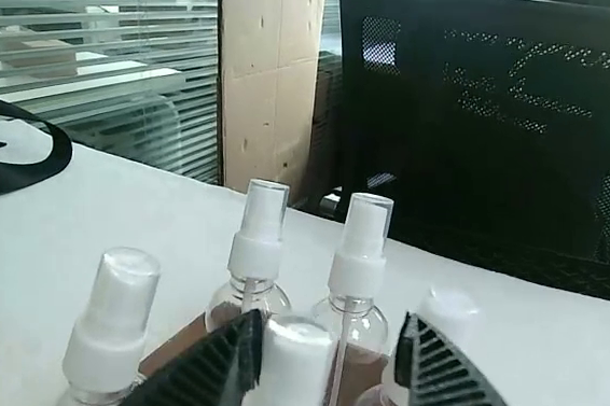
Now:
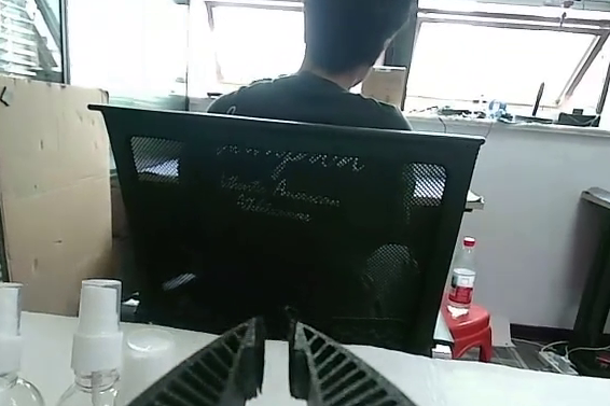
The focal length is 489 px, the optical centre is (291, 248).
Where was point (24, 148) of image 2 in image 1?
[246, 25]
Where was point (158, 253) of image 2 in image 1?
[372, 152]
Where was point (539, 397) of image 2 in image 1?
out of view
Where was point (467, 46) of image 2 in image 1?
out of view
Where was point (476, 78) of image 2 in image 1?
out of view
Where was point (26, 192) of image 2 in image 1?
[244, 71]
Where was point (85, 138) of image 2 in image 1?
[301, 16]
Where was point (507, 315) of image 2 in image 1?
out of view
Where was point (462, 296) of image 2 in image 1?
out of view
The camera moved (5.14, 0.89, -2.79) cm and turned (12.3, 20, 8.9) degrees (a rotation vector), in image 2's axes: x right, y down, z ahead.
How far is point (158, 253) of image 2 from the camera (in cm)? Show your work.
In image 1: (372, 152)
Lens distortion: small
With the camera's turn undone = (372, 152) rotated by (-12.3, -20, -8.9) degrees = (192, 261)
Parallax in x = 192 − 158 = 34 px
Pixels from centre = 192 − 291 = -99 px
Depth = (focal length × move right − pixels from centre × move ahead) / parallax = (489 × 5.14 − (-99) × (-2.79)) / 34 = (2513.46 − 276.21) / 34 = 2237.25 / 34 = 65.8 cm
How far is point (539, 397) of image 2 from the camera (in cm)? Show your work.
In image 1: out of view, so can't triangulate
Estimated depth ≈ 39.1 cm
